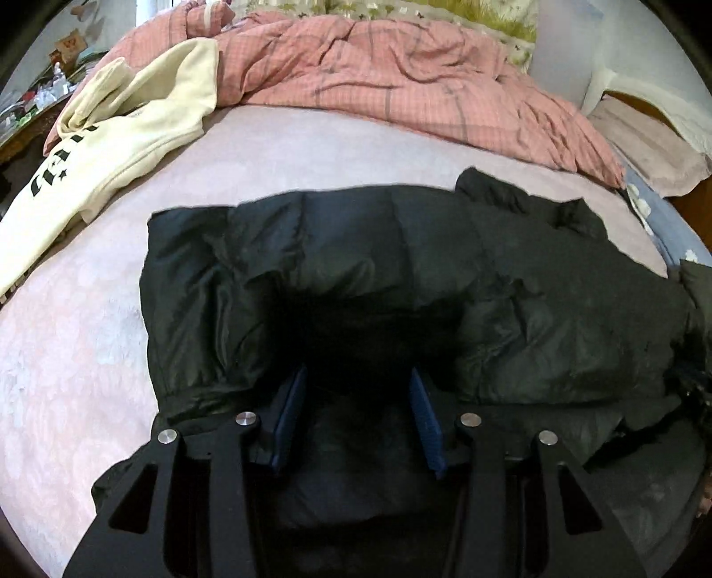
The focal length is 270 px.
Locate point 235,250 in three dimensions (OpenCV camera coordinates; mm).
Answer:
(-58, -23, 124)

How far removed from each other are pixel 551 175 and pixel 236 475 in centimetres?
52.1

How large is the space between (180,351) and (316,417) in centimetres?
6.3

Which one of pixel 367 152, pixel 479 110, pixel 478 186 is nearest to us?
pixel 478 186

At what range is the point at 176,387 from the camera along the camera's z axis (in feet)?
0.29

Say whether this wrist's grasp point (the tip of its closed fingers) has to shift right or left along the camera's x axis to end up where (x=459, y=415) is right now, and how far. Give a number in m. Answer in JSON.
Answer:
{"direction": "right", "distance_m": 0.032}

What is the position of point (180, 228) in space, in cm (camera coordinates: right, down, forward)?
(-9.2, -3.6, 12.2)

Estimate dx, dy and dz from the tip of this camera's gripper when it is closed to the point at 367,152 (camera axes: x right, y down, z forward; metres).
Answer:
(0.016, -0.200, 0.152)

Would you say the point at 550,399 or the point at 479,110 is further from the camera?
the point at 479,110

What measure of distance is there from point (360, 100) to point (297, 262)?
36.6 cm

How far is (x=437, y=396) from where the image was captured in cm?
8.6

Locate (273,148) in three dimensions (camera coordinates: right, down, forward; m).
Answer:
(-0.094, -0.172, 0.275)

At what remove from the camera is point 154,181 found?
22.8cm

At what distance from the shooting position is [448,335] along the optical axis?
11.3 centimetres

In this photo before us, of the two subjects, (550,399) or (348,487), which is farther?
(550,399)

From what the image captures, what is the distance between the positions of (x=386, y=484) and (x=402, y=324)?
6.3cm

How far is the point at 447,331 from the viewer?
113 millimetres

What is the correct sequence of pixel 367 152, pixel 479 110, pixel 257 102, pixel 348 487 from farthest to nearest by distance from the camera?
pixel 257 102, pixel 479 110, pixel 367 152, pixel 348 487

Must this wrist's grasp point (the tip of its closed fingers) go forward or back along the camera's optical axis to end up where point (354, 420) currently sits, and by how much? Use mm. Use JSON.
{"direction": "back", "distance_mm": 31}

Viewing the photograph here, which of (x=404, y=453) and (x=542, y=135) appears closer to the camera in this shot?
(x=404, y=453)

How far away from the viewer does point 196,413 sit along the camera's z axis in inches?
3.29

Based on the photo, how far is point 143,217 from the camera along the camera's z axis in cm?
19.0

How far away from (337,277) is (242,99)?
19.95 inches

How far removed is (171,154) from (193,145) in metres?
0.04

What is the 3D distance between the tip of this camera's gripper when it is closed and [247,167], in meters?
0.23

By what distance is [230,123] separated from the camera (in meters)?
0.34

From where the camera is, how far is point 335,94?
343mm
